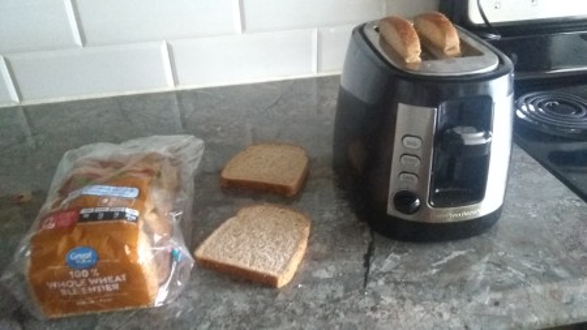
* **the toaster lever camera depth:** 783 mm.
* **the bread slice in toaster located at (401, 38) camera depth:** 837 mm.
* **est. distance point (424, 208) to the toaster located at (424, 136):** 80 mm.
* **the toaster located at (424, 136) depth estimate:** 797 mm.
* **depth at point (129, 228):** 775 mm.
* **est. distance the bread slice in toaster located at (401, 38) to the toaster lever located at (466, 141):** 136 mm.
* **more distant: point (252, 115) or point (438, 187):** Point (252, 115).
